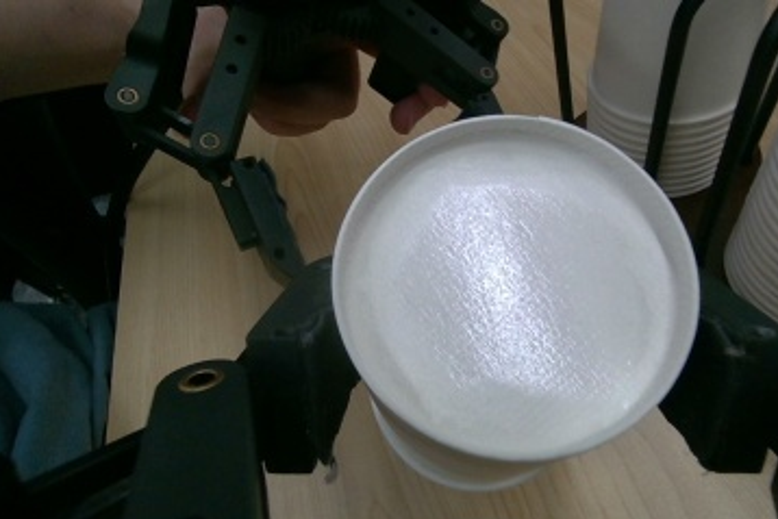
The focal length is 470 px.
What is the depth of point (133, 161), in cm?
34.5
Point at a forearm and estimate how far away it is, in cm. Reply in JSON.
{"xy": [59, 35], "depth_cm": 22.8}
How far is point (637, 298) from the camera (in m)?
0.074
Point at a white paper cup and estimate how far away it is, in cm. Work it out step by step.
Pixel: (518, 276)
Edges: (438, 131), (589, 449)
Span in the image = sqrt((589 - 438)**2 + (449 - 131)**2) = 352 px
Actual span ~ 5.5 cm
Depth = focal length * actual span / span in the image = 470 * 5.5 / 352 = 7.3 cm
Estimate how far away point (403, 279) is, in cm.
7.6
